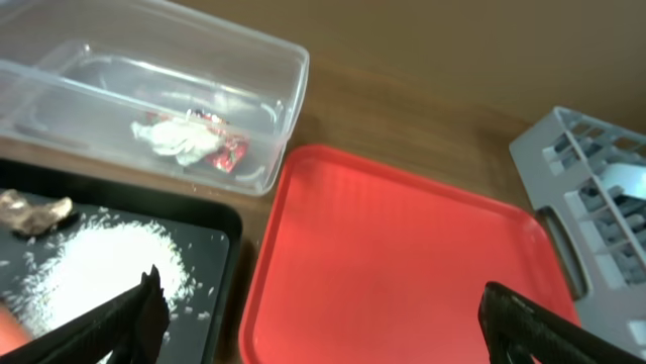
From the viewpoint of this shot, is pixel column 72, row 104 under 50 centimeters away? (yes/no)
Yes.
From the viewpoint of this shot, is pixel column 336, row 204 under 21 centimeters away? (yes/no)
No.
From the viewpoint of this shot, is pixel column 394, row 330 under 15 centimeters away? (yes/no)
No.
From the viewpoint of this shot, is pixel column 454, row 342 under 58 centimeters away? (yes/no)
Yes.
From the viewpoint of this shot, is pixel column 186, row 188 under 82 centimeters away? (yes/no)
Yes.
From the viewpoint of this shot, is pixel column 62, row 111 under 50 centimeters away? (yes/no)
Yes.
